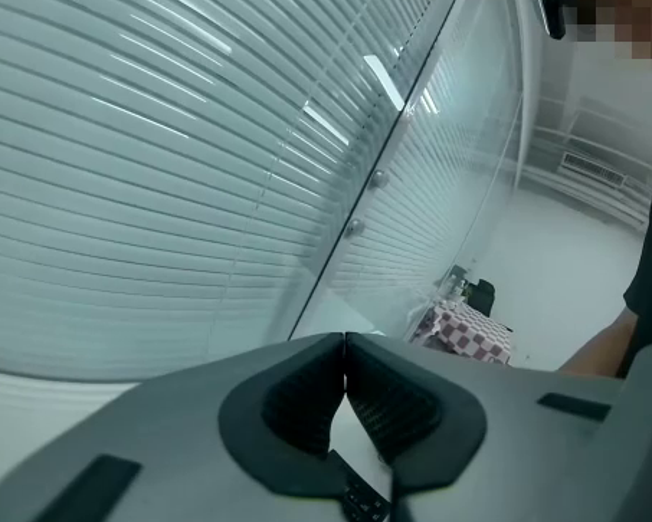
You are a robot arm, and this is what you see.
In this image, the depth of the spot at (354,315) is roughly 67.7 cm.
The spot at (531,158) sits 241.6 cm from the camera.
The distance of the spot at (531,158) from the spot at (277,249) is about 432.4 cm.
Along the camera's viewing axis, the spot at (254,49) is 17.2 cm out.
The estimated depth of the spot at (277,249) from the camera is 34.8 cm.
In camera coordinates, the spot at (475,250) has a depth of 203.5 cm.
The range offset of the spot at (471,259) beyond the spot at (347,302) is 145.6 cm.
